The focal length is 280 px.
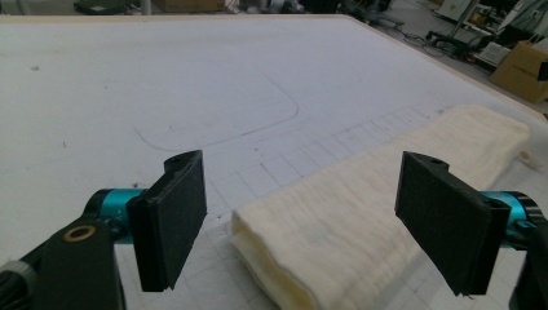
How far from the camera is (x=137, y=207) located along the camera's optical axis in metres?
0.066

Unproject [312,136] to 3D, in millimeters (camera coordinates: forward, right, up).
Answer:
(240, 32, 16)

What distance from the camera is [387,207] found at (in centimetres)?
15.9

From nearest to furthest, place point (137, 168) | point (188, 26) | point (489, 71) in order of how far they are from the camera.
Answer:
point (137, 168) < point (188, 26) < point (489, 71)

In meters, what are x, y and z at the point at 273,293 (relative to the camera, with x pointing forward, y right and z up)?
(0.124, 0.000, -0.062)

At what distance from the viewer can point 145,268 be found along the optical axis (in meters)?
0.068

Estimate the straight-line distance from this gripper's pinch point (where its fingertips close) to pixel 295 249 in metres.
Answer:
0.036

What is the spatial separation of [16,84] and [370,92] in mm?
329

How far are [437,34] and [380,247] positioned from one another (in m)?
3.726

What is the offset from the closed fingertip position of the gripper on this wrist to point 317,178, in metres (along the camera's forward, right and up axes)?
(0.057, 0.016, -0.007)

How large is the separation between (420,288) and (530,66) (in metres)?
3.115

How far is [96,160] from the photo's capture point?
0.567 ft

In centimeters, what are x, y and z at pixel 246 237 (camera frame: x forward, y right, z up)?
(13.5, -1.4, -3.9)

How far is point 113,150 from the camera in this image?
182mm

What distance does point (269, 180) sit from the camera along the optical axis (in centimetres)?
19.2

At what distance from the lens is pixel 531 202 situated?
2.93 inches

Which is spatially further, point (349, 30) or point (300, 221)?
point (349, 30)

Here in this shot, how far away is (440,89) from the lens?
384mm

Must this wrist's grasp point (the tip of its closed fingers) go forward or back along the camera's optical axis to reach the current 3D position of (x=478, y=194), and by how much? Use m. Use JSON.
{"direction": "back", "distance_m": 0.043}

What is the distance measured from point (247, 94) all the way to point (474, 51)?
11.749 ft

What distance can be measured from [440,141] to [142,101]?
243mm

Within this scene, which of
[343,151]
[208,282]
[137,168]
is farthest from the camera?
[343,151]

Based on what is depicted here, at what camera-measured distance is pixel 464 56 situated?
296.7cm

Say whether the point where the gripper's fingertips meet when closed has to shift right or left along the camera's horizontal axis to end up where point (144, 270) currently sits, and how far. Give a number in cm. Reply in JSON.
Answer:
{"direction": "left", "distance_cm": 4.1}

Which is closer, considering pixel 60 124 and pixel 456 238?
pixel 456 238

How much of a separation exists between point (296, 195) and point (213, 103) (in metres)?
0.128

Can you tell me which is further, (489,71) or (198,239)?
(489,71)
